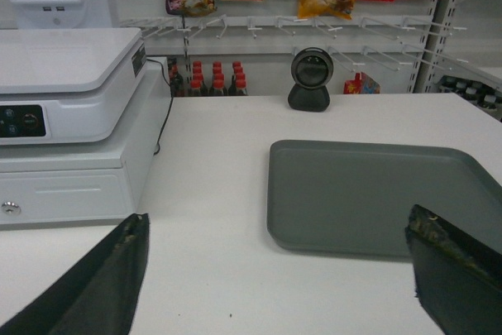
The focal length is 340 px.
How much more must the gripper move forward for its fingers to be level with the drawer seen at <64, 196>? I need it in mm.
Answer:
240 mm
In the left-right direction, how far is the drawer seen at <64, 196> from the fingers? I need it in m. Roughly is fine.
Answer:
0.23 m to the left
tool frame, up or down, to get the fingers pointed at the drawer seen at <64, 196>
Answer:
down
